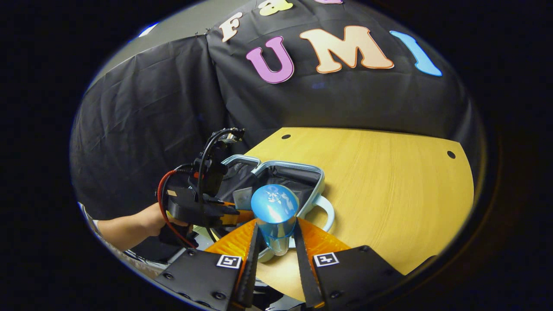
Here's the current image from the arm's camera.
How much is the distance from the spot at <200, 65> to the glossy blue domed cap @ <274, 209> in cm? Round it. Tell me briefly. Around 119 cm.
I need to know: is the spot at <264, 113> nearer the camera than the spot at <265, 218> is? No.
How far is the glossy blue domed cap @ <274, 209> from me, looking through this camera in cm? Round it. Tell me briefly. The glossy blue domed cap @ <274, 209> sits about 9 cm away.
